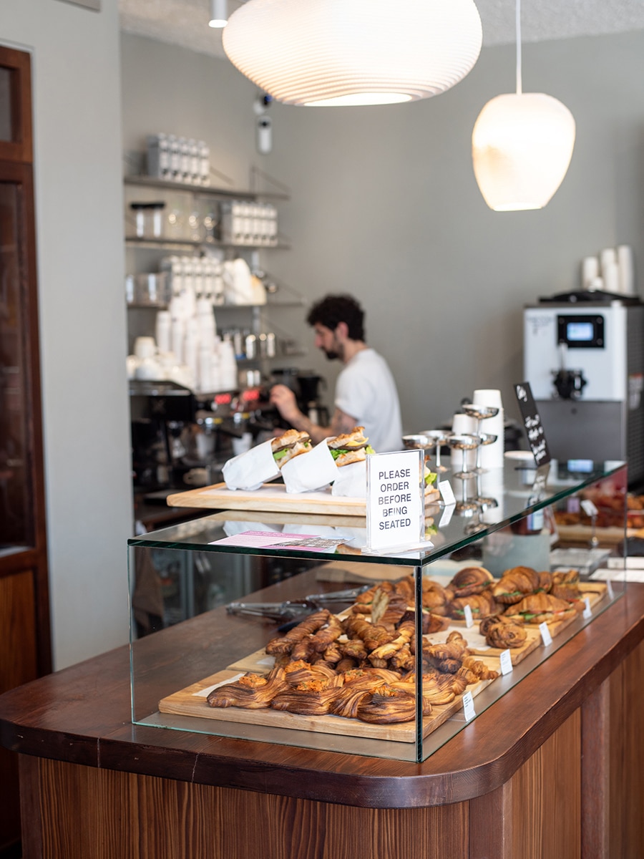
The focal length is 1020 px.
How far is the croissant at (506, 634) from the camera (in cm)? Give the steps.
Edges: (479, 630), (527, 636)
Real size ≈ 10.1 cm
Size in pixels = sqrt((527 - 479)^2 + (636 - 630)^2) = 48 px
Depth = focal length * real size / size in pixels = 1020 * 10.1 / 48 = 214.6 cm
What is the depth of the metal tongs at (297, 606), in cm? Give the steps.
Edges: (225, 608), (369, 588)
Real size ≈ 35.0 cm
Size in pixels = sqrt((369 - 225)^2 + (608 - 588)^2) = 145 px
Depth = focal length * real size / size in pixels = 1020 * 35.0 / 145 = 246.2 cm
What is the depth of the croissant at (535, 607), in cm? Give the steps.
Edges: (503, 615), (574, 603)
Real size ≈ 16.8 cm
Size in pixels = sqrt((574 - 503)^2 + (615 - 603)^2) = 72 px
Depth = focal length * real size / size in pixels = 1020 * 16.8 / 72 = 238.0 cm
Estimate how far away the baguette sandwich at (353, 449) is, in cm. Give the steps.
Edges: (331, 454), (367, 439)
Real size ≈ 8.2 cm
Size in pixels = sqrt((367 - 331)^2 + (454 - 439)^2) = 39 px
Depth = focal length * real size / size in pixels = 1020 * 8.2 / 39 = 214.5 cm
